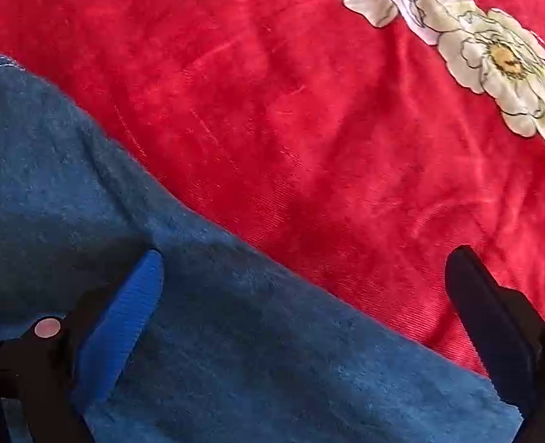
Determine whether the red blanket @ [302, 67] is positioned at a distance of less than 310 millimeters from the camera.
Yes.

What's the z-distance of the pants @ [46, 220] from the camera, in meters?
Approximately 0.100 meters.

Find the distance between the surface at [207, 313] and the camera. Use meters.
Approximately 0.104 meters.

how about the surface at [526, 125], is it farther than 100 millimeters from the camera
Yes.

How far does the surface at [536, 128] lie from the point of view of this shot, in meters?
Approximately 0.158 meters.

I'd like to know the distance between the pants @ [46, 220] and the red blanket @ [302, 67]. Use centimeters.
Approximately 11.1 centimeters.

